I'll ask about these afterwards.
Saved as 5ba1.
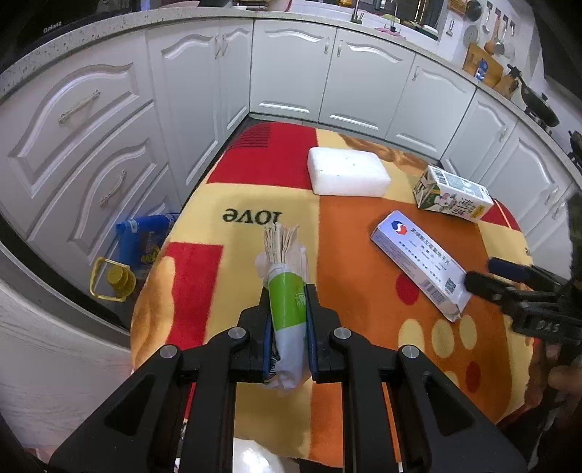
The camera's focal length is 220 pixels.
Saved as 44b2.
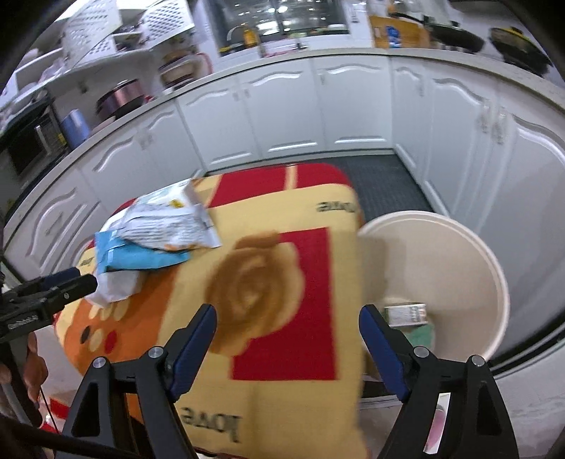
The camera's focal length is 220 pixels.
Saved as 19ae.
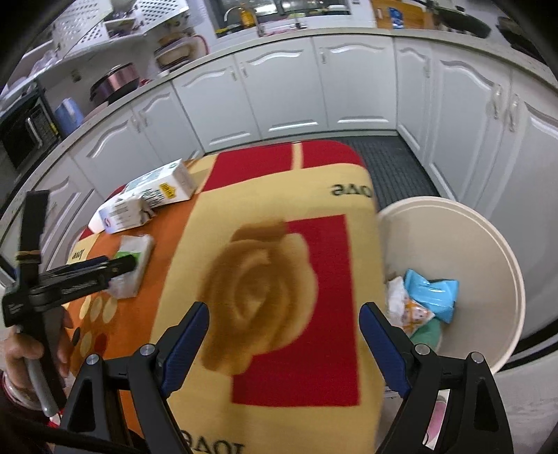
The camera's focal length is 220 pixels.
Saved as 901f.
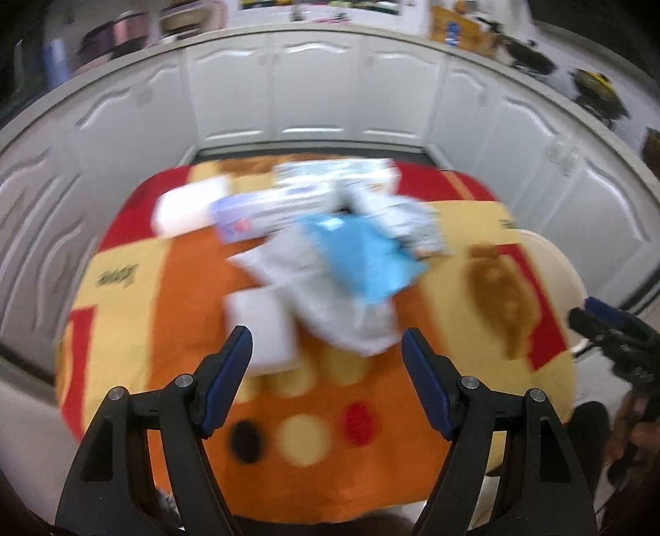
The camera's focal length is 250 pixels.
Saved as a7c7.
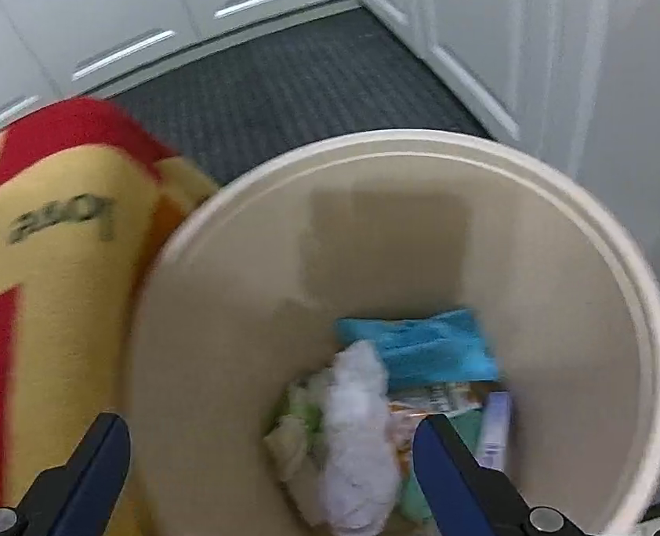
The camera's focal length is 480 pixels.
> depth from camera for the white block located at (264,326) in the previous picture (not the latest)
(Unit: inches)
approx. 6.4 inches
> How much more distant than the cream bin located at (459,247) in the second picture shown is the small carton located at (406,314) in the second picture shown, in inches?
approx. 5.4 inches
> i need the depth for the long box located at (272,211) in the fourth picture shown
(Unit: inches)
approx. 8.8 inches
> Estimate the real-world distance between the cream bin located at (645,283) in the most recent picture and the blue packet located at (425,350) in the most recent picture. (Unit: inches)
approx. 7.8 inches
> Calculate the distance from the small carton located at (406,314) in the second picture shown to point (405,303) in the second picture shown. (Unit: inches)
approx. 1.5 inches
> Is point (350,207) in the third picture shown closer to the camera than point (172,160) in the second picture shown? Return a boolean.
true
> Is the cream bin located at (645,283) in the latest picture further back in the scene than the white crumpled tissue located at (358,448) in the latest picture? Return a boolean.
false
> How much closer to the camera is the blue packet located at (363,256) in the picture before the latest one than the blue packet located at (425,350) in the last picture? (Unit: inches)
8.5 inches
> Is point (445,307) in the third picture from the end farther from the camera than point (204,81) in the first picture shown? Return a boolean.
false
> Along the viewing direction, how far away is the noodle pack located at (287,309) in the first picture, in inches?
approx. 3.6 inches
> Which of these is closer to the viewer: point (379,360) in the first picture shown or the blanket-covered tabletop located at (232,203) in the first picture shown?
point (379,360) in the first picture shown
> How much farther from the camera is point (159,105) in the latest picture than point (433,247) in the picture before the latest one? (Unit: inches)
38.6 inches
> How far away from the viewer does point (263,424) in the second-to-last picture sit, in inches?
approx. 5.9 inches
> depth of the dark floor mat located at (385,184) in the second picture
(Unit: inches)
approx. 42.8 inches
